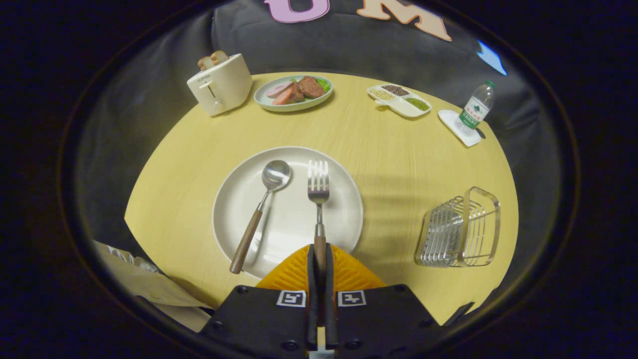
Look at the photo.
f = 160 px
estimated depth of the fork (cm):
16.8
the big white plate z distance from camera (cm):
23.5
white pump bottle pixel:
Not in view
the cream toaster depth (from camera) (cm):
26.1
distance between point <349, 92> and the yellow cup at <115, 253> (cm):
Yellow cup not found
can see the small white coaster:
Yep
